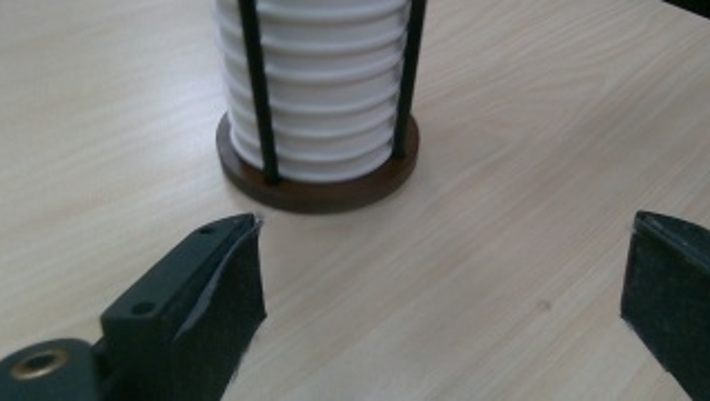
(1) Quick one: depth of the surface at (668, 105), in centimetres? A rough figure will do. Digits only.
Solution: 32
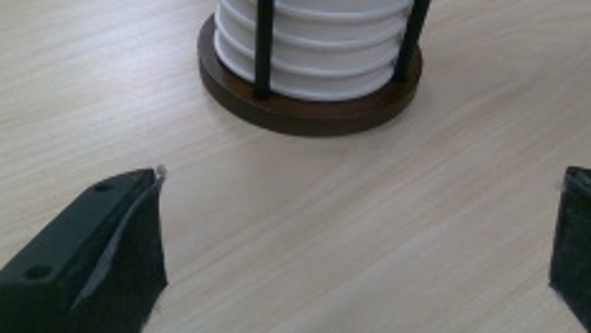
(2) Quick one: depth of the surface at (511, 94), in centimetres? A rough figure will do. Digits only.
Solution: 27
